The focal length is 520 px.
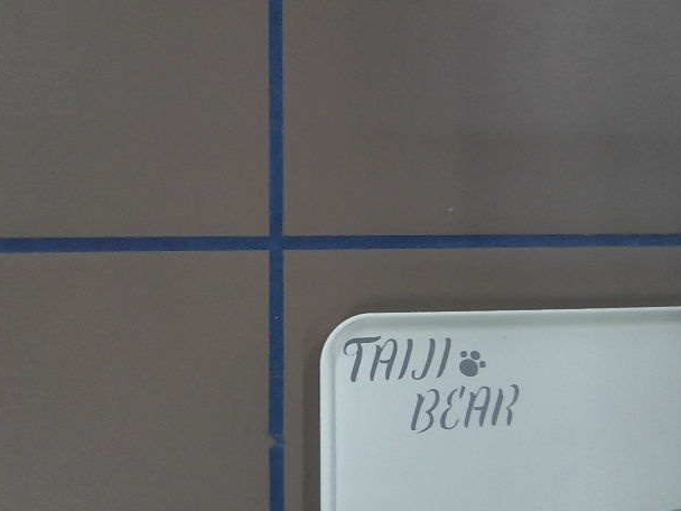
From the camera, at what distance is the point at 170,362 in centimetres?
35.5

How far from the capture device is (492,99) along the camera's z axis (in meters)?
0.396

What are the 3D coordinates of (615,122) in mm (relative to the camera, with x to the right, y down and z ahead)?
(216, -104, 407)

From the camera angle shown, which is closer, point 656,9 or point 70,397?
point 70,397

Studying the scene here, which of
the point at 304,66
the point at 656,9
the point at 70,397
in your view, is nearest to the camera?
the point at 70,397

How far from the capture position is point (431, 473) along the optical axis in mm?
367

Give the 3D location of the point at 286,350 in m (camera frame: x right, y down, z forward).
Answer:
(-0.038, 0.066, 0.364)

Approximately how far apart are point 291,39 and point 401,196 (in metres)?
0.139

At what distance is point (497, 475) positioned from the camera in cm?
37.3

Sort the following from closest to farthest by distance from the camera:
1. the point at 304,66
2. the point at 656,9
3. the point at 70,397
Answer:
1. the point at 70,397
2. the point at 304,66
3. the point at 656,9

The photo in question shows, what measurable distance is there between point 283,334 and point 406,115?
18.3 centimetres

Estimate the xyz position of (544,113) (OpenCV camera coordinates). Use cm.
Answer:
(15.7, -10.9, 40.1)

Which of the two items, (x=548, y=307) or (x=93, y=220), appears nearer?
(x=93, y=220)

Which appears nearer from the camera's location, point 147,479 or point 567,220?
point 147,479

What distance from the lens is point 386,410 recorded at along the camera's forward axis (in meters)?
0.367

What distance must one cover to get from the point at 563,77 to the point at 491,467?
30.0 cm

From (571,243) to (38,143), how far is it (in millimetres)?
389

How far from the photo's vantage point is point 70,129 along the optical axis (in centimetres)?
35.8

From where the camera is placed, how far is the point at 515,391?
0.380 meters

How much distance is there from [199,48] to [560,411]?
0.372 meters

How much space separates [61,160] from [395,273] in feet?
0.799

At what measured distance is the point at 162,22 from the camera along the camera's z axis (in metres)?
0.370

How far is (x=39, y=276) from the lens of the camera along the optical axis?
348 mm
